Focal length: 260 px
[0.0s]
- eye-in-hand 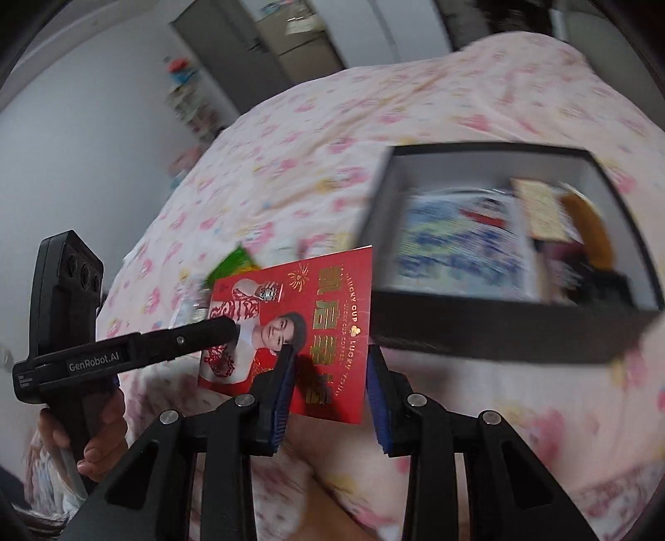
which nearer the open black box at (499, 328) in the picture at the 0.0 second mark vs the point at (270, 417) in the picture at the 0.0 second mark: the point at (270, 417) in the picture at the 0.0 second mark
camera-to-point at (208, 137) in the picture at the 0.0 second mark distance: 2028 millimetres
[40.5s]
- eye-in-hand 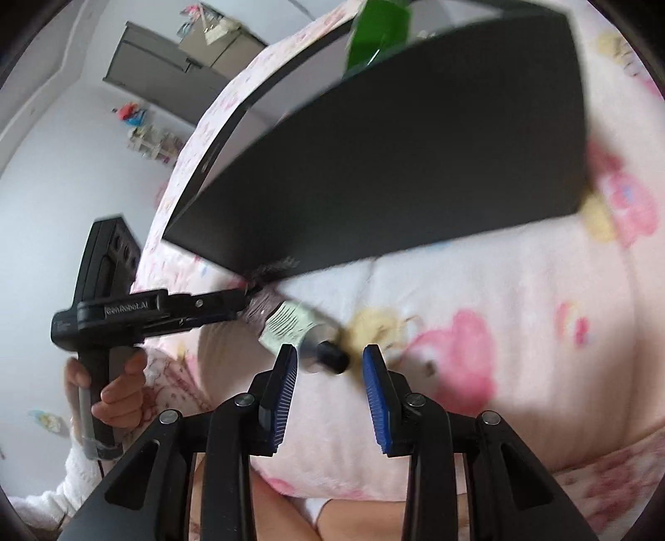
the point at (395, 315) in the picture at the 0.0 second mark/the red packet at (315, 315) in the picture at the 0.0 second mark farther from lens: the point at (395, 315) in the picture at the 0.0 second mark
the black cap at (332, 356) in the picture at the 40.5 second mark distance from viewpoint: 146 millimetres
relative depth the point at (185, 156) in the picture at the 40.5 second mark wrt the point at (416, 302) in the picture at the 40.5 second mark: 864 millimetres
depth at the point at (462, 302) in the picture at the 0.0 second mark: 149 millimetres
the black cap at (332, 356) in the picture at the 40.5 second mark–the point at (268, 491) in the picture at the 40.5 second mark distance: 138 millimetres
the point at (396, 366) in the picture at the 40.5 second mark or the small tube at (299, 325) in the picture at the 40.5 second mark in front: the point at (396, 366) in the picture at the 40.5 second mark
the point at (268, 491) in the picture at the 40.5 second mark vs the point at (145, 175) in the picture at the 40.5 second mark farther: the point at (145, 175) in the picture at the 40.5 second mark
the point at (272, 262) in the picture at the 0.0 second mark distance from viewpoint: 374 millimetres
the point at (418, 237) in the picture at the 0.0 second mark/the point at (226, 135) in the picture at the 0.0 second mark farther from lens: the point at (226, 135) in the picture at the 0.0 second mark
